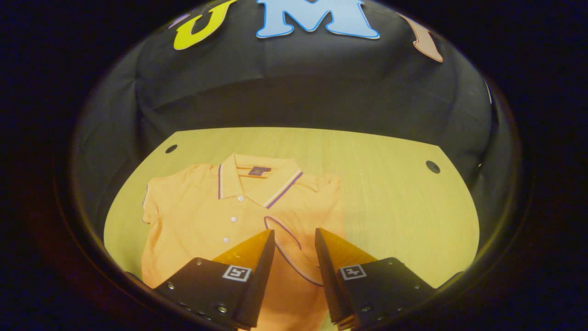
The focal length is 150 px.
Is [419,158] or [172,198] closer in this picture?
[172,198]

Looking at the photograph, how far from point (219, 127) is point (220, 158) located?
8.92 inches

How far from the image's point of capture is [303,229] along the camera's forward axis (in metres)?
0.181

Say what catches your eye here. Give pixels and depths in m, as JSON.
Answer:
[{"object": "wooden table", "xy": [390, 207], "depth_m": 0.204}, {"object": "folded-in sleeve", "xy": [294, 250], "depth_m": 0.154}]

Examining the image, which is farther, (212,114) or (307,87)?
(212,114)

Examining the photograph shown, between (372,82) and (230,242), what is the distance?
0.498 metres

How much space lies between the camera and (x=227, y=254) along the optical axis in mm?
88

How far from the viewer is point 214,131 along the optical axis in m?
0.446

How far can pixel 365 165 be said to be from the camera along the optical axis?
0.952 ft

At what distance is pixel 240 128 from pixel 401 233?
52.9cm

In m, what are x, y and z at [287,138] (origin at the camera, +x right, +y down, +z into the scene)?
(-0.020, -0.094, 0.384)

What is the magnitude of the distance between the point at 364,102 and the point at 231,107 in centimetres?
40.6

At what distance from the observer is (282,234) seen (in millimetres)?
172

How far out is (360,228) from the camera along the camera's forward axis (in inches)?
7.15

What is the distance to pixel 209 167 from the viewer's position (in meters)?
0.288

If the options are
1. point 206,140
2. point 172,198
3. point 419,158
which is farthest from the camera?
point 206,140

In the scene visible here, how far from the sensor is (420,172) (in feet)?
0.864

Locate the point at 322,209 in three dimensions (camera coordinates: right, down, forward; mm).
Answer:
(40, 66, 201)
